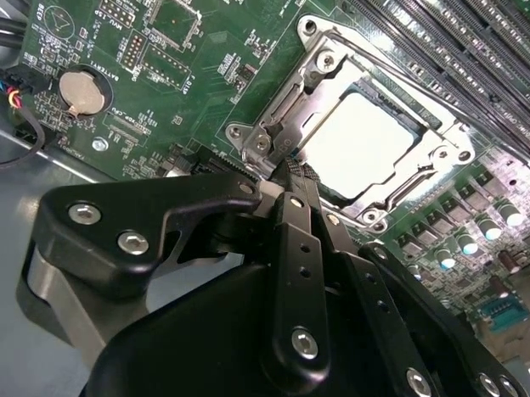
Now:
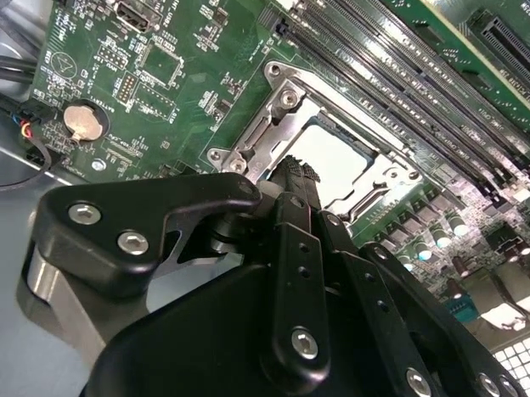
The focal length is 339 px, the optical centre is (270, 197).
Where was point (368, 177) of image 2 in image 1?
[412, 157]
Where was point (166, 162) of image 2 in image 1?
[177, 141]
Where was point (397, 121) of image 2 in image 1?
[452, 89]
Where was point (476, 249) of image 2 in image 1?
[528, 242]
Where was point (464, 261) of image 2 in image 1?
[512, 256]
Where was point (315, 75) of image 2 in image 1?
[358, 34]
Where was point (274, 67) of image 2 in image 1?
[309, 23]
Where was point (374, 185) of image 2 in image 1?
[419, 167]
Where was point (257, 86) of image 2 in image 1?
[288, 47]
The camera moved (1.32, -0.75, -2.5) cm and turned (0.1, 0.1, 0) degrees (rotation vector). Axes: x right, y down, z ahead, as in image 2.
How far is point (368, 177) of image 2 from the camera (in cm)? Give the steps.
Same point in image 1: (412, 157)
Lens distortion: small
With the camera's turn undone = (412, 157) rotated by (-0.1, -0.1, 0) degrees = (411, 158)
Parallax in x = 411 − 368 = 43 px
Pixels from centre = 411 − 270 = 141 px
Depth = (focal length × move right − pixels from centre × move ahead) / parallax = (339 × 1.32 − 141 × (-2.5)) / 43 = (447.48 − (-352.5)) / 43 = 799.98 / 43 = 18.6 cm
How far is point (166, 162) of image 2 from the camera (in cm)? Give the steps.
Same point in image 1: (177, 141)
Lens distortion: small
With the camera's turn undone = (177, 141) rotated by (-0.1, -0.1, 0) degrees = (176, 142)
Parallax in y = 142 − 162 = -20 px
Pixels from centre = 142 − 197 = -55 px
Depth = (focal length × move down − pixels from centre × move ahead) / parallax = (339 × (-0.75) − (-55) × (-2.5)) / (-20) = (-254.25 − 137.5) / (-20) = -391.75 / (-20) = 19.6 cm
